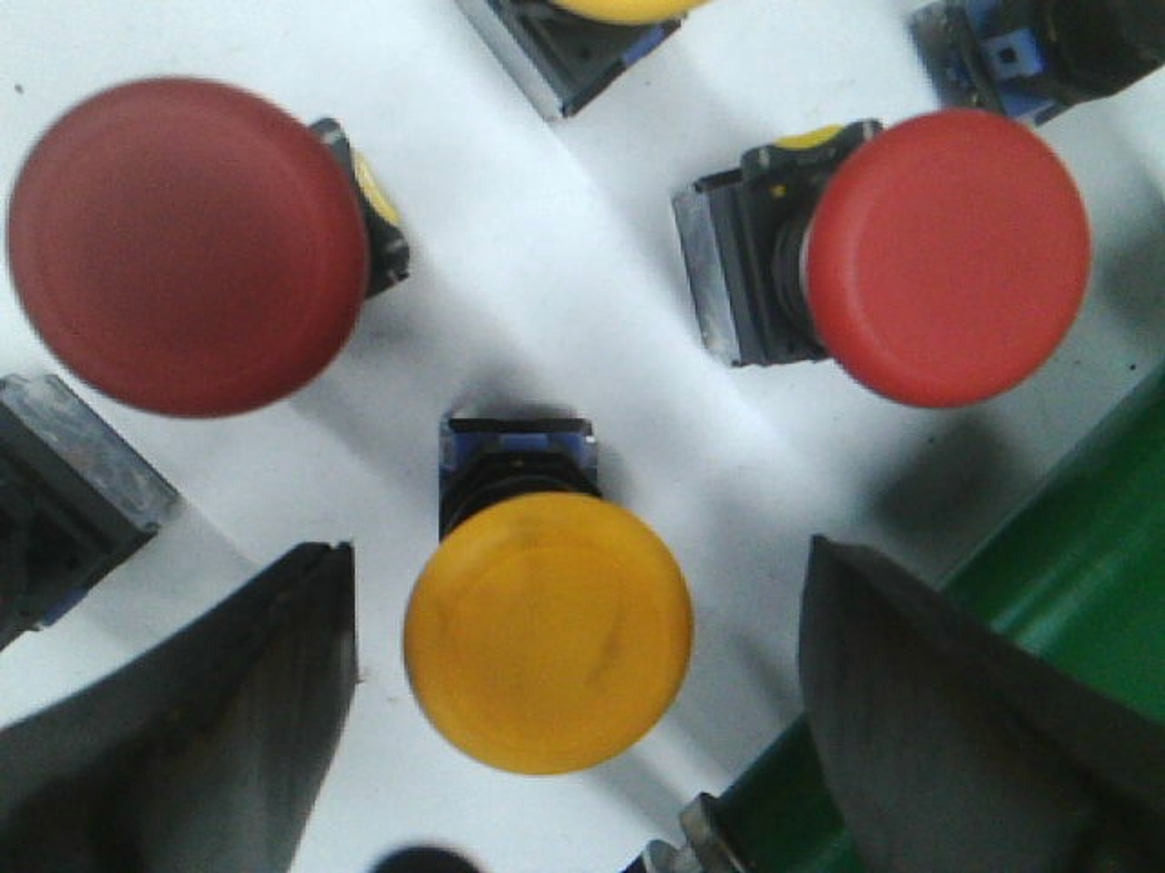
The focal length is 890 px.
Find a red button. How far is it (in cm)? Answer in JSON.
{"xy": [188, 250], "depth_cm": 10.0}
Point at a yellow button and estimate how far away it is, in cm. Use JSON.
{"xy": [548, 622], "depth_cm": 11.6}
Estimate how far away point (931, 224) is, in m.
0.115
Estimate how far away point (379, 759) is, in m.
0.194
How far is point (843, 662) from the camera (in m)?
0.108
